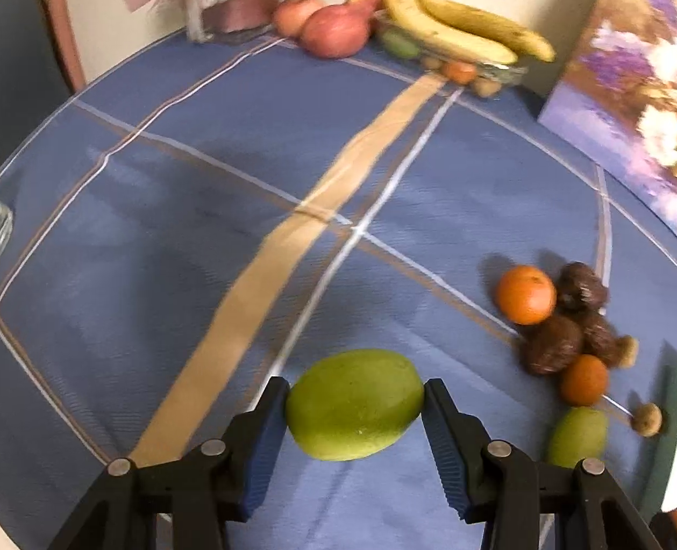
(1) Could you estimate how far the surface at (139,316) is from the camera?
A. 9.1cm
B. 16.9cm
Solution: B
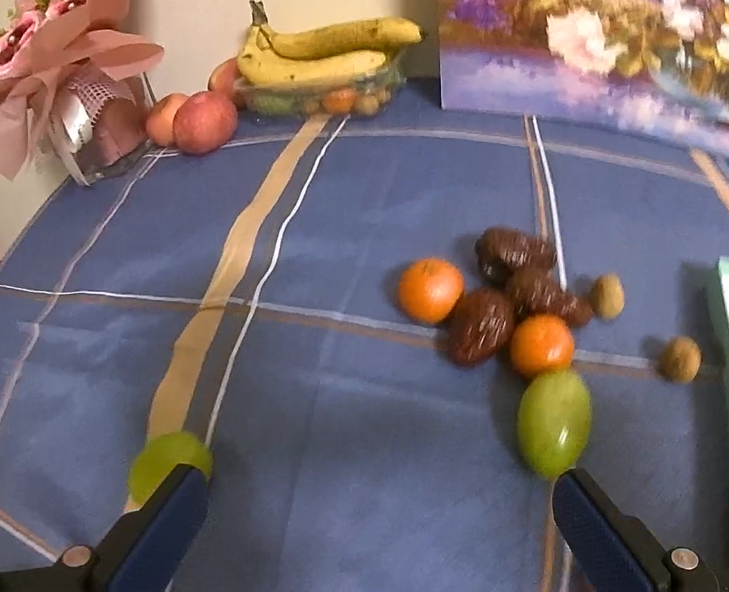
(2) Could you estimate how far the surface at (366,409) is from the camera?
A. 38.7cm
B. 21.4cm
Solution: B
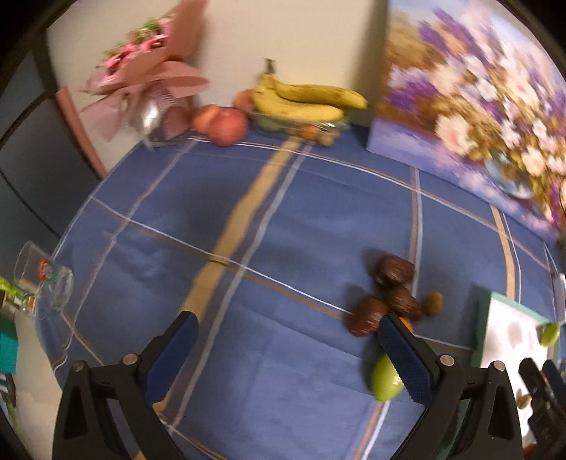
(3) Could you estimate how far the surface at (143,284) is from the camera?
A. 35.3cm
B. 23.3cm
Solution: B
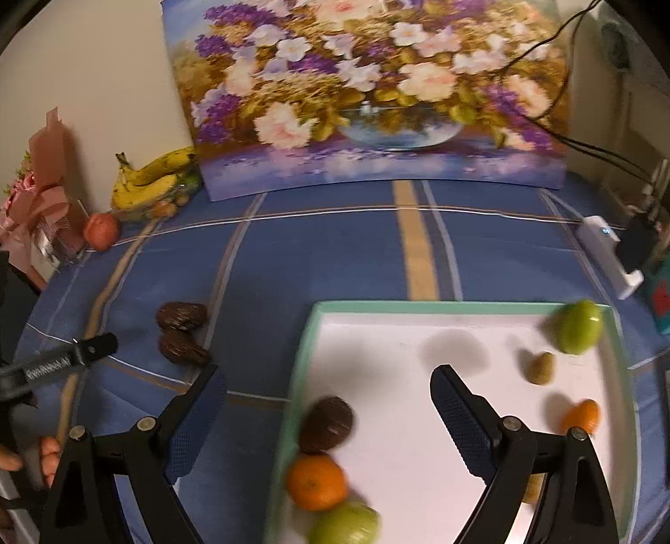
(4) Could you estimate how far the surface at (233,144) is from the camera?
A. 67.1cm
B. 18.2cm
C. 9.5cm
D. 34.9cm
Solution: D
